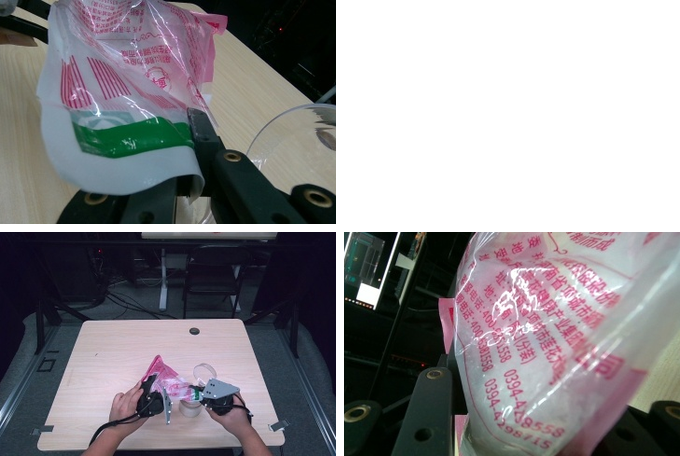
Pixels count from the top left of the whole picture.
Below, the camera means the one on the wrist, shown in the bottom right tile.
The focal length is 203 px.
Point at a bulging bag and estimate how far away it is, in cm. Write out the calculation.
Position in the image: (546, 348)
Edge pixels: (454, 344), (667, 344)
Apparent size = 667 - 454 = 213 px
Physical size ≈ 7.8 cm
Depth = focal length * physical size / apparent size = 203 * 7.8 / 213 = 7.4 cm
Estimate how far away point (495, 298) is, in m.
0.09
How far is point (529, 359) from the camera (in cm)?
7.0
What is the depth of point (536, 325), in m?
0.07
